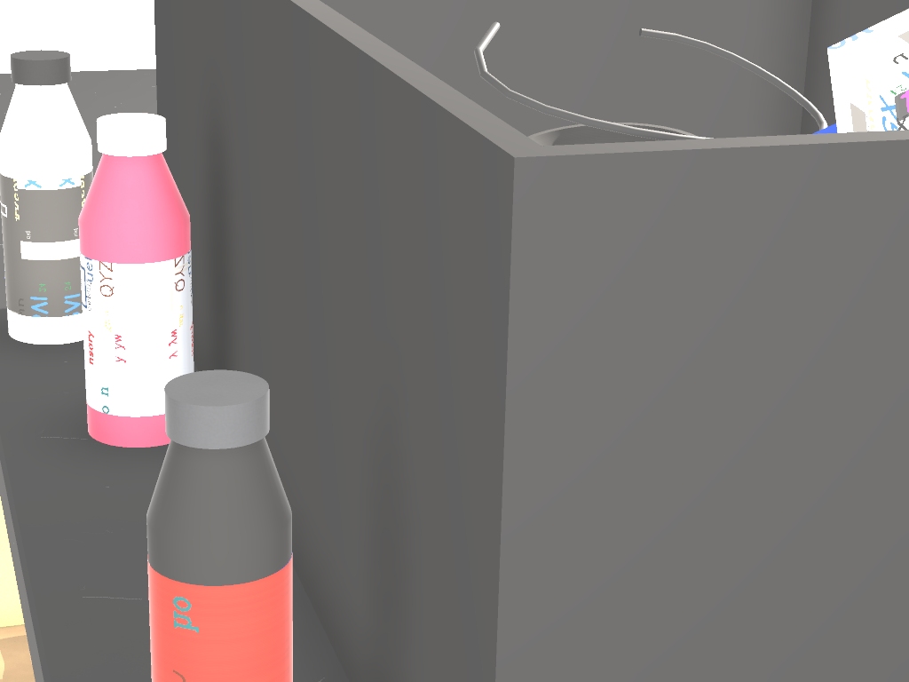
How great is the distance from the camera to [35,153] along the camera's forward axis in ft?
2.977

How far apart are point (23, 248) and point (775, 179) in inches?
22.78

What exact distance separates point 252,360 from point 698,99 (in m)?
0.418

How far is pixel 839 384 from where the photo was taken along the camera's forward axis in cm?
45.4

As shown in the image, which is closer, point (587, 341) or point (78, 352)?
point (587, 341)

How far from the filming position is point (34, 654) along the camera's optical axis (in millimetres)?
661

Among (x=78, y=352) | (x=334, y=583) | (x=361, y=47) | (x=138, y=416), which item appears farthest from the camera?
(x=78, y=352)

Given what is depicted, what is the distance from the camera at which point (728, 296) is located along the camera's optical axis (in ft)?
1.433

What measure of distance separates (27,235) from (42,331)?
0.171 ft

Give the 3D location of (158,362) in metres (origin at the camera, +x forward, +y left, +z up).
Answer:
(0.801, 0.132, -0.010)

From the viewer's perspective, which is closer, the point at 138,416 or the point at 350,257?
the point at 350,257

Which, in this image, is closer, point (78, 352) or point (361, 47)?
point (361, 47)

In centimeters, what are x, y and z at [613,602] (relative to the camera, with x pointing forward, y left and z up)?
(45.5, -4.1, -6.6)

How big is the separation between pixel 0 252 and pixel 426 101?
2.234 ft

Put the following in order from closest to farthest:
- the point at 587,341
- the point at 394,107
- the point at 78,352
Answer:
the point at 587,341 → the point at 394,107 → the point at 78,352

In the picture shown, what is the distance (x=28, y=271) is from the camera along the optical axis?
0.928m

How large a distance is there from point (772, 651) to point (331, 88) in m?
0.230

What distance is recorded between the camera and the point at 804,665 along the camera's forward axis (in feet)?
1.574

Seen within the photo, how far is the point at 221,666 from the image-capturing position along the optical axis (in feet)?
1.715

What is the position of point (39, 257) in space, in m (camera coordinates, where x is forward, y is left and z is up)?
(0.925, 0.214, 0.043)

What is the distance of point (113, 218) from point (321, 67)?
21.9cm

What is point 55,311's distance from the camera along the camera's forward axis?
3.069ft

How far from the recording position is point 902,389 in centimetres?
46.1
